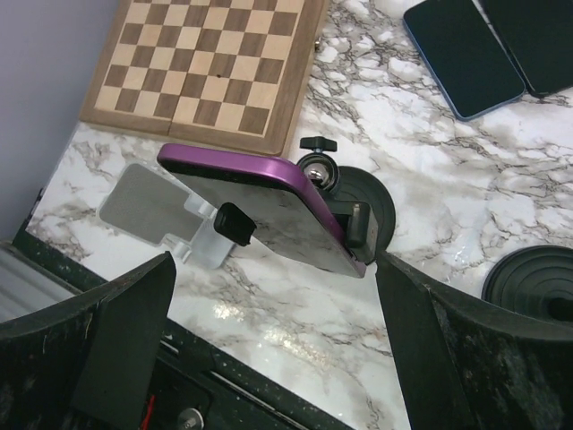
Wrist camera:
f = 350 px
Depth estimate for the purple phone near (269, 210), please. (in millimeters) 170 millimeters.
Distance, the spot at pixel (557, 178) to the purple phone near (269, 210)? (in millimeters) 316 millimeters.
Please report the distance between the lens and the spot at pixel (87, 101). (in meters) 0.460 meters.
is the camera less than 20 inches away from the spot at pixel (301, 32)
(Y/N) Y.
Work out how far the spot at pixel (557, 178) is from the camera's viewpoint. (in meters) 0.335 meters.
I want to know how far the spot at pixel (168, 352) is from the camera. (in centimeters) 39.9 centimeters.
